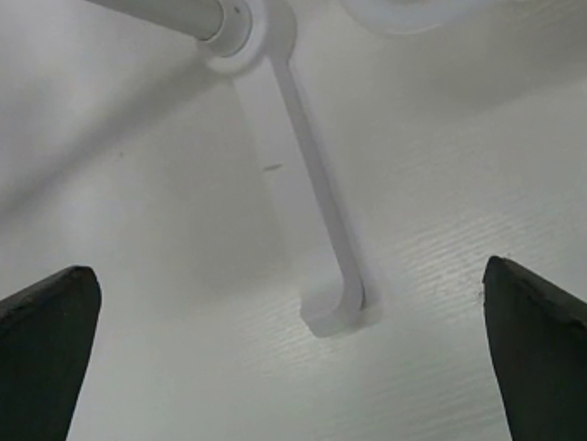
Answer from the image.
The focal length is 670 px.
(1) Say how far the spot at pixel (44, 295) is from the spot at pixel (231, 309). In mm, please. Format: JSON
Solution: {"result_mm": 294}
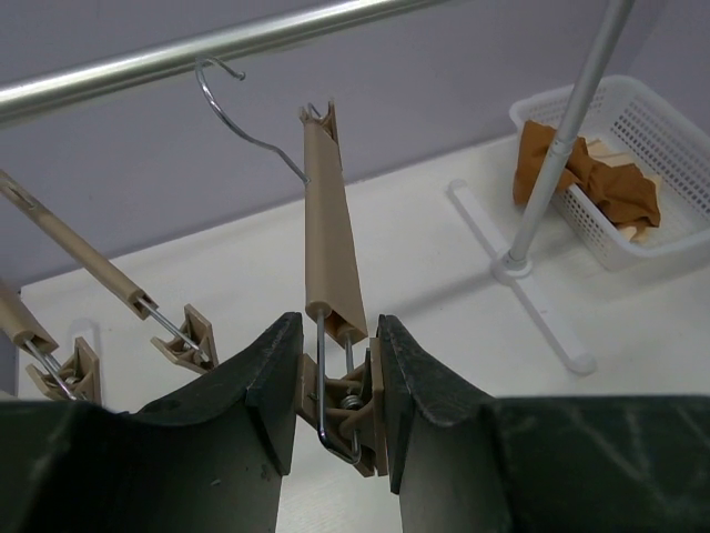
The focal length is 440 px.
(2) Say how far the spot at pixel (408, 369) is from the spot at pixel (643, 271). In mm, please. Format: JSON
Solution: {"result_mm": 730}
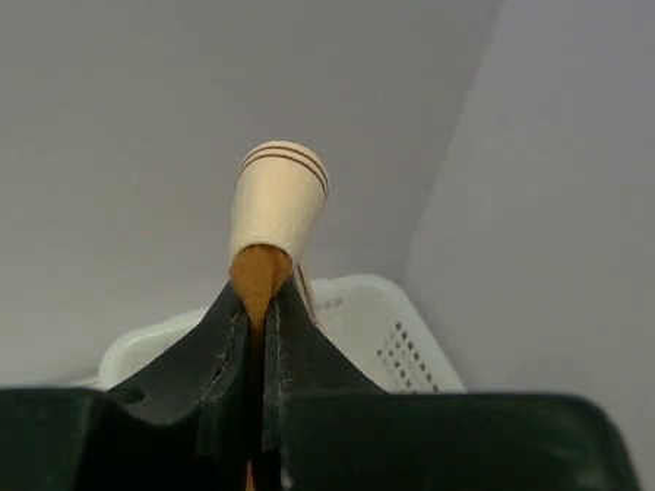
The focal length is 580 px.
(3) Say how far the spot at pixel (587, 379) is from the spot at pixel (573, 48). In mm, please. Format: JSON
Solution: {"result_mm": 222}
